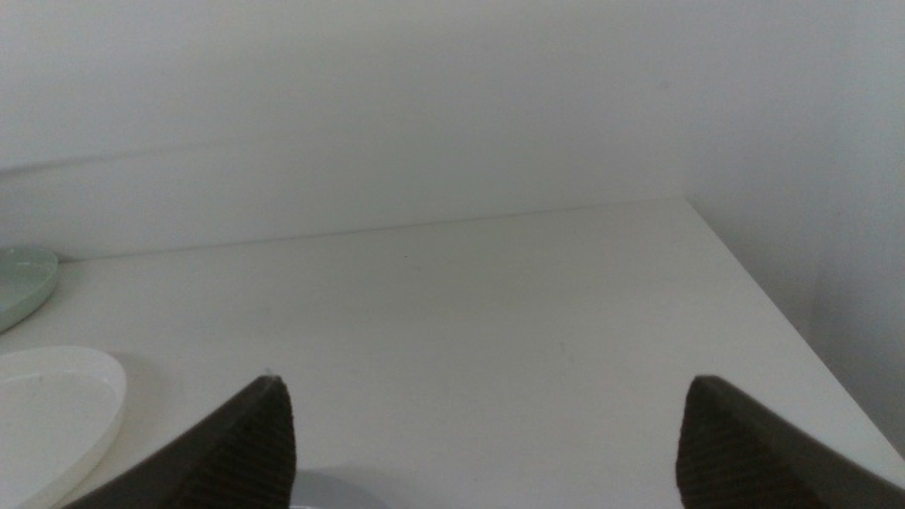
Input: Report the distance the white bowl @ (50, 410) lies ahead of the fingertips along the gripper's heading.
Output: 26.4 centimetres
Input: In order to align with the white bowl @ (50, 410), should the arm translate left or right?
Output: left
